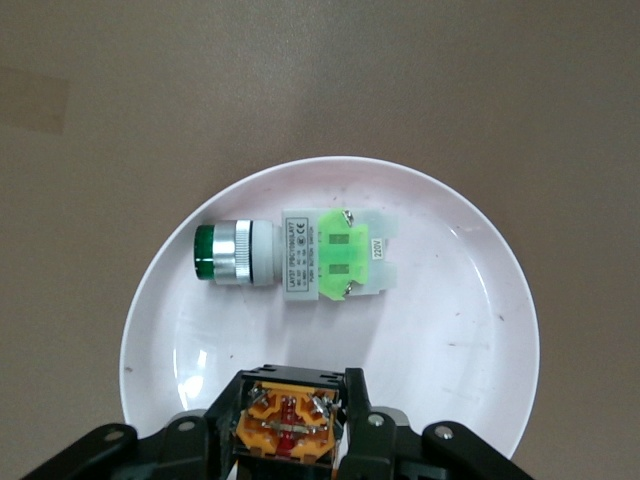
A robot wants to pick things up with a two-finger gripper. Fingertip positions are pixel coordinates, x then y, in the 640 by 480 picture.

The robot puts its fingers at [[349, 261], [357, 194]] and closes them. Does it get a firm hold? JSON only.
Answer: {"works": false, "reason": "too_narrow"}

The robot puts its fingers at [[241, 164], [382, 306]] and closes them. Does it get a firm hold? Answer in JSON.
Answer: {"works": true}

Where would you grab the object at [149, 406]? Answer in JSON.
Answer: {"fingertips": [[343, 315], [363, 137]]}

